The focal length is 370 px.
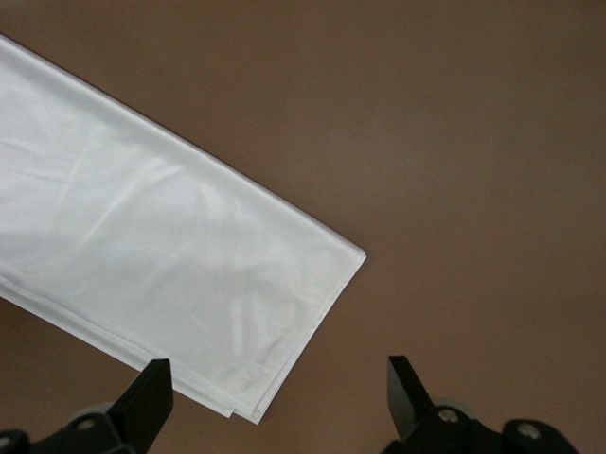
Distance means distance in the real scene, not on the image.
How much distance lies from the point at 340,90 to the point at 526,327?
48.9cm

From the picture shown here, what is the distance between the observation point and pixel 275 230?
0.58 m

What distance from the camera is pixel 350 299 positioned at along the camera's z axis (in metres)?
0.59

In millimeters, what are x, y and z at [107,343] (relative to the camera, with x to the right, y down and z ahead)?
(-322, 188, 592)

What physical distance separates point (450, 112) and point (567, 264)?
31.3 cm

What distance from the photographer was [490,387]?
0.61 m

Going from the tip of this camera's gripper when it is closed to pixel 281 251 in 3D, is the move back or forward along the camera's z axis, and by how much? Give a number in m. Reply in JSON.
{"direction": "forward", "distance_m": 0.416}

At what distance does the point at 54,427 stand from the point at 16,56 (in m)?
0.60

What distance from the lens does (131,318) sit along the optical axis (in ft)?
1.94

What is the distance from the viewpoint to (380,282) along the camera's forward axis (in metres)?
0.59

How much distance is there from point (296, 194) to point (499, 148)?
1.060 ft

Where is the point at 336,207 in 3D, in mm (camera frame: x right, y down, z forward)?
(49, -33, 574)

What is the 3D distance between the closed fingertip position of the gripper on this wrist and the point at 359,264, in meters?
0.43

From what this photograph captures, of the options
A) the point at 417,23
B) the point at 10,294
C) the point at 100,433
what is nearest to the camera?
the point at 100,433

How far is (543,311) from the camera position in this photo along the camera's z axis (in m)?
0.60

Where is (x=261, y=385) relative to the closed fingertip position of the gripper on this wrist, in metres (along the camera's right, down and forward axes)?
(-0.061, 0.200, 0.440)

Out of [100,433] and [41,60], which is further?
[41,60]

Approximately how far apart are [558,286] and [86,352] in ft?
2.55

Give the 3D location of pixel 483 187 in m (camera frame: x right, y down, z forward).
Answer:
(0.279, -0.064, 0.572)

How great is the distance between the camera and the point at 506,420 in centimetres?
61.7

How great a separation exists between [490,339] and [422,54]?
46.7cm

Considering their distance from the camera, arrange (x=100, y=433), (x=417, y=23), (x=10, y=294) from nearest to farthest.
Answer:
(x=100, y=433)
(x=417, y=23)
(x=10, y=294)

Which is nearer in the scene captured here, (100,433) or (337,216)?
(100,433)

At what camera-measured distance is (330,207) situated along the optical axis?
574 millimetres

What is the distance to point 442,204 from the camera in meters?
0.57

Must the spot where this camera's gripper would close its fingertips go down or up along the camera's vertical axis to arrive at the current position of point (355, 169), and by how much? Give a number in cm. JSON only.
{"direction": "up", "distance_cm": 15.1}
